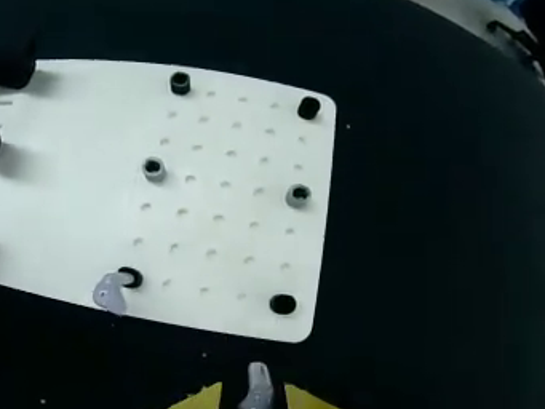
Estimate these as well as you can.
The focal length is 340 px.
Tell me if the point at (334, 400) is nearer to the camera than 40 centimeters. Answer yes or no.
yes
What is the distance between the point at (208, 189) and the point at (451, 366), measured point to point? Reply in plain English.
Estimated: 20.0 centimeters.
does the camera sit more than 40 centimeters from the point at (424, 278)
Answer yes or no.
no
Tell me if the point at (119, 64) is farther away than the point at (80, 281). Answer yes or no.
yes
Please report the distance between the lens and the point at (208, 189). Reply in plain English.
Roughly 18.4 centimeters from the viewpoint.
